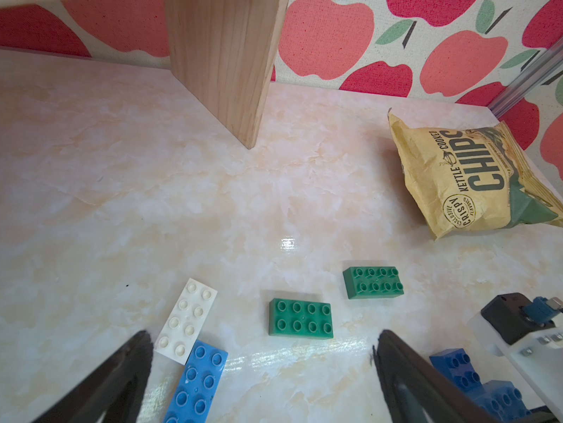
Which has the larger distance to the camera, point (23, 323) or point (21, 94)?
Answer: point (21, 94)
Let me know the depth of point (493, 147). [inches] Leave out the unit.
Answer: 14.9
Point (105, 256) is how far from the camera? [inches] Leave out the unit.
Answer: 9.4
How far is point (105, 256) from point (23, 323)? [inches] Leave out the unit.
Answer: 3.0
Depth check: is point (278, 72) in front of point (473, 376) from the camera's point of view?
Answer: no
